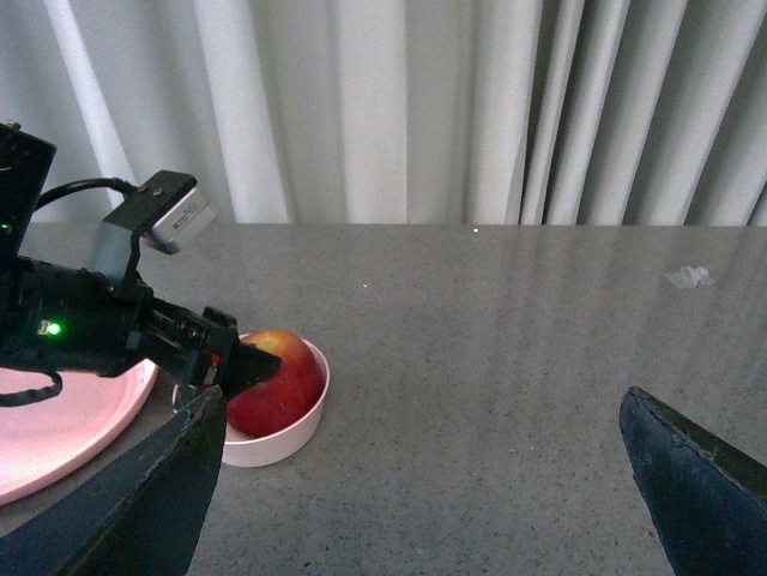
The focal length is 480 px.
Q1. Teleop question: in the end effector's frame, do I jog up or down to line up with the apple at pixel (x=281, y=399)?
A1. down

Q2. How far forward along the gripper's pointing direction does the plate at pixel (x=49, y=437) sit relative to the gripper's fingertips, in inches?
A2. 7.5 in

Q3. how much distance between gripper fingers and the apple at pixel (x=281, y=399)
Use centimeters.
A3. 27.2 cm

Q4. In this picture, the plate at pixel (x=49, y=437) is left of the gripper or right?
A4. left

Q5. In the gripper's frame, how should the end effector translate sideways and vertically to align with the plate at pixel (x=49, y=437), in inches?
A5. left: 10.8 in, down: 8.5 in

